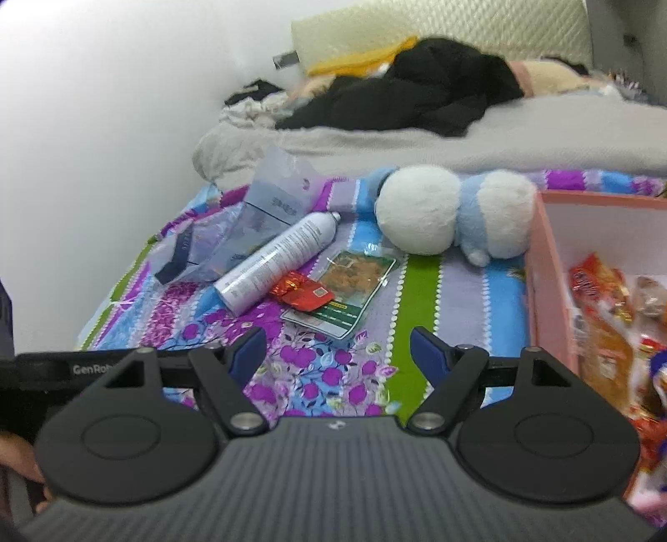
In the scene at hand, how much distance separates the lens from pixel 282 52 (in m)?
1.67

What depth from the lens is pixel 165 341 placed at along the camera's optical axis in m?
0.37

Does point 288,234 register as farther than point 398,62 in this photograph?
No

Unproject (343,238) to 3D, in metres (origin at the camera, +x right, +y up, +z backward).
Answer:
(0.007, 0.032, -0.500)

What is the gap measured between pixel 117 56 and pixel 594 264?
1.70 meters

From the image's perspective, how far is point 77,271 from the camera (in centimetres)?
83.7

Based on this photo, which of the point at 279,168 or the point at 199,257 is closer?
the point at 279,168

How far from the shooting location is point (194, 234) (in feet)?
1.68

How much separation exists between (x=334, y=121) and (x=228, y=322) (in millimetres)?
517

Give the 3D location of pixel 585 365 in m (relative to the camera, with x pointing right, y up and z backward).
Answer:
(0.211, -0.092, -0.190)

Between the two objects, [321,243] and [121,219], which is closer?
[321,243]

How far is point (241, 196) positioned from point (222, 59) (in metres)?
1.59

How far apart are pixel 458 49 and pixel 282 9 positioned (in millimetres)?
1437

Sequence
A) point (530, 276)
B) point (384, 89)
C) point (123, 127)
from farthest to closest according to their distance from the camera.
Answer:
1. point (123, 127)
2. point (384, 89)
3. point (530, 276)

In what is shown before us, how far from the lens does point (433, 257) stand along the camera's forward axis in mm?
415

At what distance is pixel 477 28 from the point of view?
123.1 centimetres

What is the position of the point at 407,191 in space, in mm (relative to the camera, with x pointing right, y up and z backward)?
(89, 88, -392)

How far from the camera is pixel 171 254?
477 mm

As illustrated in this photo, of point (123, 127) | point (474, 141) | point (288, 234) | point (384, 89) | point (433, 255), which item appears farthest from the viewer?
point (123, 127)

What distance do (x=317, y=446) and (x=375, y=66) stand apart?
67.96 inches

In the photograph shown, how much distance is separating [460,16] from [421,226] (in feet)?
5.40

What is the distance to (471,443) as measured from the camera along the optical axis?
4.7cm

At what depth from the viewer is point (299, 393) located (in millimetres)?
307
